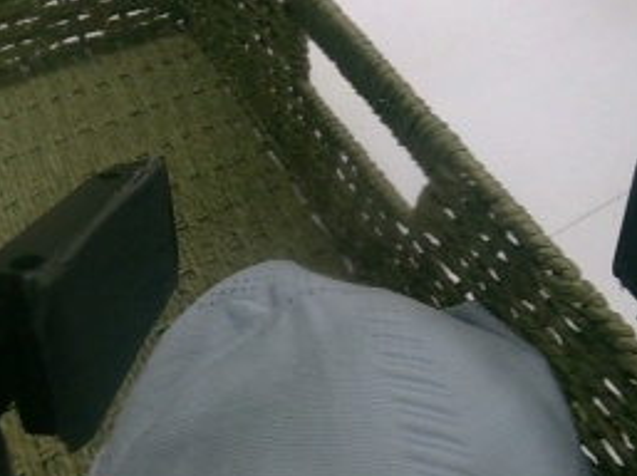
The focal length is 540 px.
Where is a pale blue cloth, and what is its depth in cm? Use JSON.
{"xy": [343, 417], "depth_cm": 13.0}
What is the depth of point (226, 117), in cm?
29.7
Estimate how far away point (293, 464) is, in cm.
12.5
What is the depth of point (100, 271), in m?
0.074
